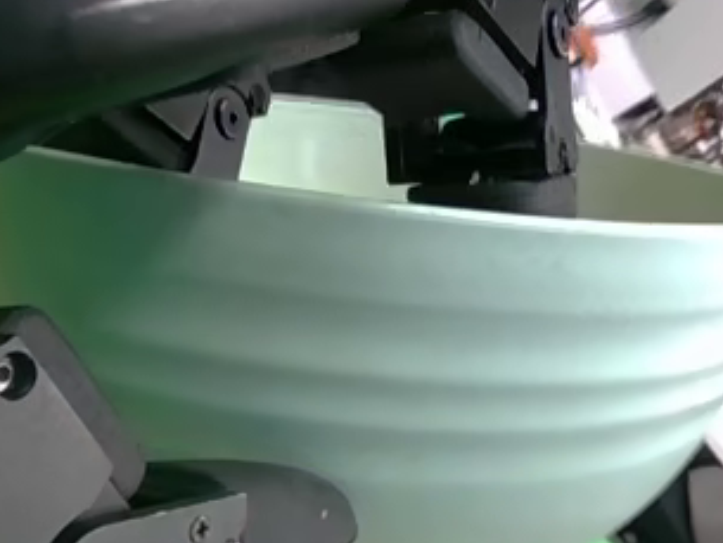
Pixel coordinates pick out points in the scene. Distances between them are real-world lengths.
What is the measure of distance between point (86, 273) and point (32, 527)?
0.04 m

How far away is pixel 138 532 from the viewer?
11.4cm

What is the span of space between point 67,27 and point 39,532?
0.190ft

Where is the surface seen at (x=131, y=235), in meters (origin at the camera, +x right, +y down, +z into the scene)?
(-0.033, -0.005, 0.137)

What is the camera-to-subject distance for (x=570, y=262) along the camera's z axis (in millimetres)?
135

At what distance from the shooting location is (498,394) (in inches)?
5.65

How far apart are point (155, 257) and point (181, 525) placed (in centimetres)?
3.9

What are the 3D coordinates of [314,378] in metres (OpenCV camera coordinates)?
(-0.007, 0.016, 0.141)

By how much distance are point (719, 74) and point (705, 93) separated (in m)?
0.03

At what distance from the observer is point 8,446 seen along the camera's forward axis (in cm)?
10.3

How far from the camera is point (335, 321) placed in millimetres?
137

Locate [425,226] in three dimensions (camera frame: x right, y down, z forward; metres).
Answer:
(0.009, -0.006, 0.132)

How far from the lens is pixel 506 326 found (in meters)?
0.14

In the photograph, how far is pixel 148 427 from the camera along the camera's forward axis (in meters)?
0.14

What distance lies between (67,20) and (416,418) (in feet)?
0.29

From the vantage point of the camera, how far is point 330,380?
0.14 meters

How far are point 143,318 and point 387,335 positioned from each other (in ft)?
0.12

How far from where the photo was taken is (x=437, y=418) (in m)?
0.14
